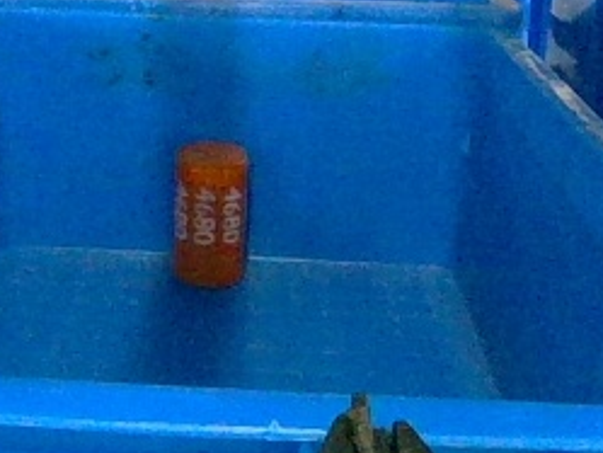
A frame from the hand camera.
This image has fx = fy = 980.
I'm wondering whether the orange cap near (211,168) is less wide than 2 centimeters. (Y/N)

N.

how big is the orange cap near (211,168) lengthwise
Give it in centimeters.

8.7

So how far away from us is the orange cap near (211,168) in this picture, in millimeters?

560

